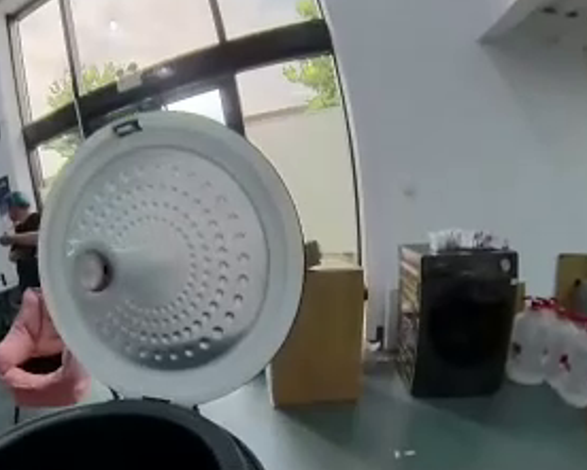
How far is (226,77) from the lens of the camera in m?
2.992

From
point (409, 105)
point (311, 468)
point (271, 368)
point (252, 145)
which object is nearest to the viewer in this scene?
point (252, 145)

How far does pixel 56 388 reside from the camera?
1.220 metres

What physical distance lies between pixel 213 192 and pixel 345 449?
1.631 metres

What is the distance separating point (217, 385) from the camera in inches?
9.99

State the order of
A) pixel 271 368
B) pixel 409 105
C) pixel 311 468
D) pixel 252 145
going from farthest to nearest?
pixel 409 105 > pixel 271 368 > pixel 311 468 > pixel 252 145

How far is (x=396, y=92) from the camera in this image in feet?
8.866

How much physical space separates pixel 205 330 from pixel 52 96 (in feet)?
13.702

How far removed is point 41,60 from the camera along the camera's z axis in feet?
9.877

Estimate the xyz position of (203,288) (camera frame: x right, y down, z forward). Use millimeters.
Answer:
(-75, 44, 268)

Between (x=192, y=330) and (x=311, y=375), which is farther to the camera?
(x=311, y=375)

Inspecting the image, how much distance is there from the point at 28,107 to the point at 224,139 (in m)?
4.381

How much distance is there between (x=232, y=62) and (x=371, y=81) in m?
1.203

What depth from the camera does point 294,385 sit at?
181.1cm

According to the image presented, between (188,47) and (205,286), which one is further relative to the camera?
(188,47)

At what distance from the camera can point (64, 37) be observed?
2.959 metres

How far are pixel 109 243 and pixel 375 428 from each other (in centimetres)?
180.3

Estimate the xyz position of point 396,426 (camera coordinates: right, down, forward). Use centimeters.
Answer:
(62.7, 96.4, 164.4)

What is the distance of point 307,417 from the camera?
5.624ft

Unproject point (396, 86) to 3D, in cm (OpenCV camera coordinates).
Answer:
(85.2, -115.5, 269.8)

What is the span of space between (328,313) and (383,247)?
1.148 meters

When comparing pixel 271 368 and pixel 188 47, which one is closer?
pixel 271 368

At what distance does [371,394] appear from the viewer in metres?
1.973
